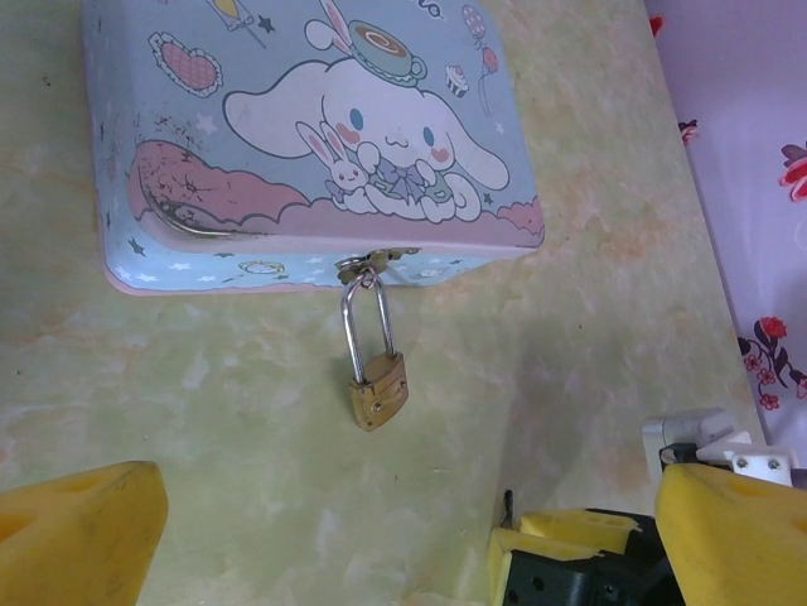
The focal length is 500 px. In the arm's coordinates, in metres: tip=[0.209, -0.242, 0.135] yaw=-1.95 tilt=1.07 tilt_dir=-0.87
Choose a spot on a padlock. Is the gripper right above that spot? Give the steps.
Padlock: at (380, 388)
Where the gripper would land: (198, 472)
Offset right in the picture ≈ 0.066 m
Offset up in the picture ≈ 0.038 m
Picture right, in the arm's axes = (cos(yaw), sin(yaw)) = (cos(-1.95), sin(-1.95)) = (-0.370, -0.929)
Picture up, in the arm's axes = (-sin(yaw), cos(yaw)) = (0.929, -0.370)
Move = offset right × picture right + offset up × picture up = 0.066 × (-0.370, -0.929) + 0.038 × (0.929, -0.370) = (0.011, -0.075) m
New position = tip + move = (0.209, -0.242) + (0.011, -0.075) = (0.220, -0.317) m
Length of the move = √(0.011² + (-0.075)²) = 0.076 m
Lined up (within 0.02 m)? 0.076 ≥ 0.02, so no
